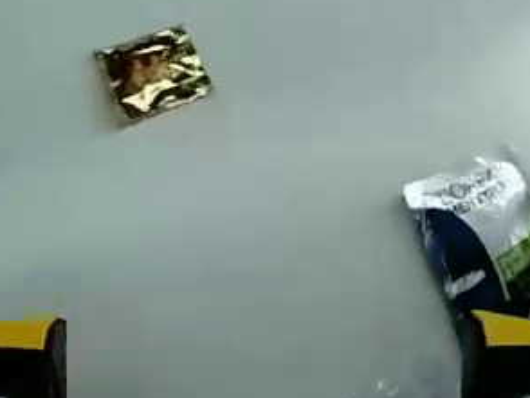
Q1. Grasp planning: width of the gold foil packet? Roughly is fine.
A1. 6 cm

Q2. Tell me the distance between the camera and the gold foil packet. Roughly is fine.
A2. 23 cm

